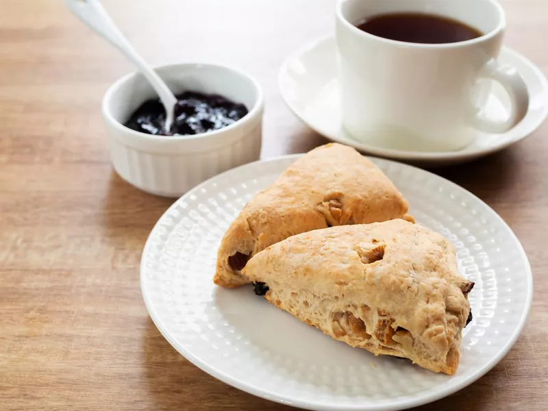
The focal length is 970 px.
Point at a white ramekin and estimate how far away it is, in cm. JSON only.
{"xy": [181, 151], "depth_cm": 53.6}
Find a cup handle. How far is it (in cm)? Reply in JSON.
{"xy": [514, 98], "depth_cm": 54.2}
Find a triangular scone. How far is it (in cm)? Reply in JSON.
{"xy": [371, 288], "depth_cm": 43.5}
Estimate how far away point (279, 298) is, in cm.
46.6
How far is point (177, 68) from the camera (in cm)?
58.9
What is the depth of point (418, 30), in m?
0.578
